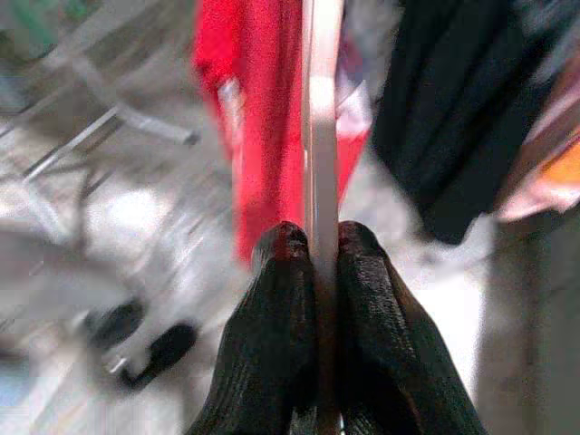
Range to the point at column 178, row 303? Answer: It's roughly 86.9 cm from the lens.
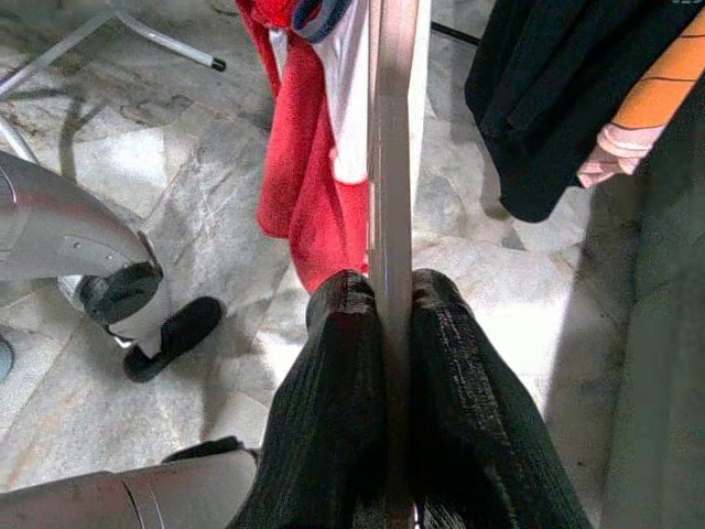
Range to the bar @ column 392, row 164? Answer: It's roughly 9.2 cm from the lens.
